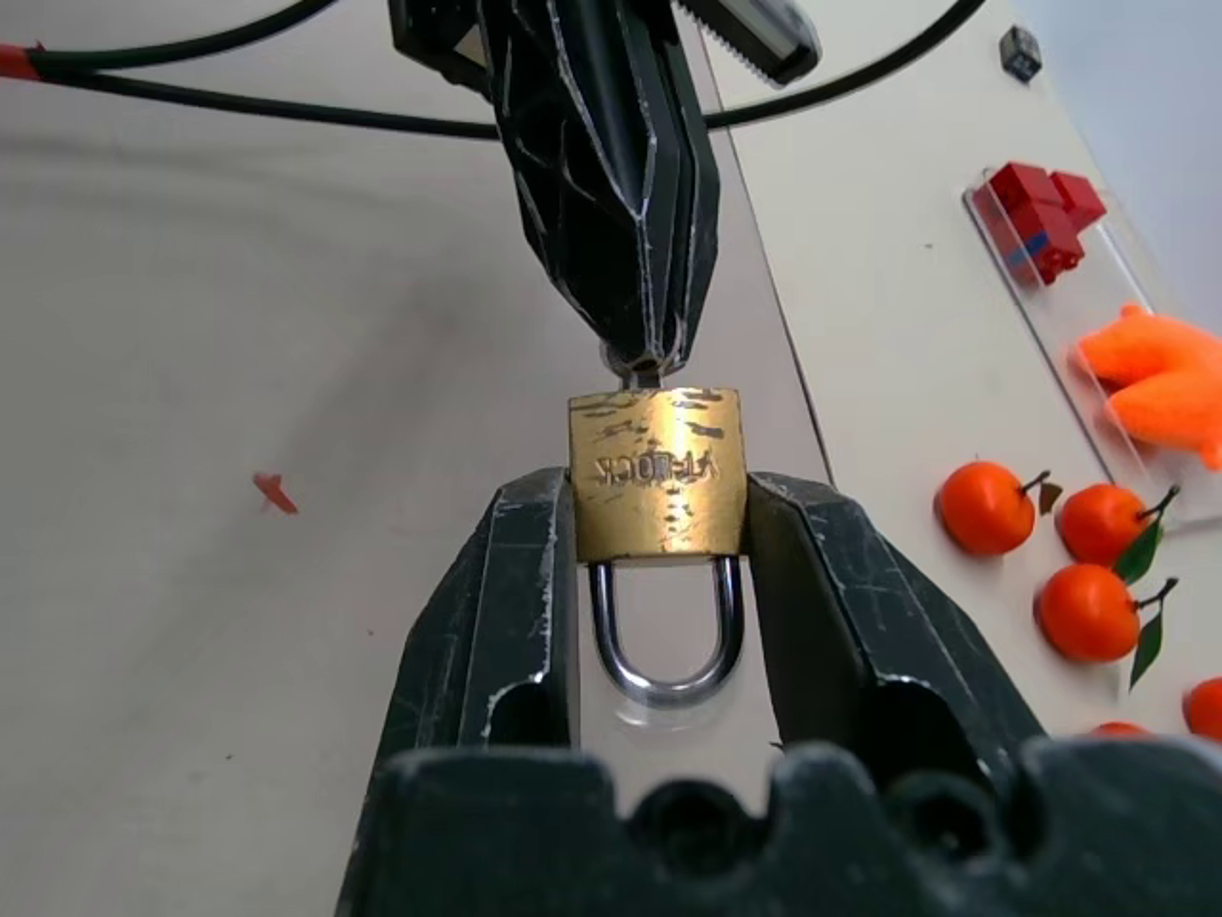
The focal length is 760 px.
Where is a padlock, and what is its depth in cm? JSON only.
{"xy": [655, 453], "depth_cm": 10.6}
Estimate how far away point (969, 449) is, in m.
0.384
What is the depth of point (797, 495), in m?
0.092
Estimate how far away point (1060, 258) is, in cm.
47.2
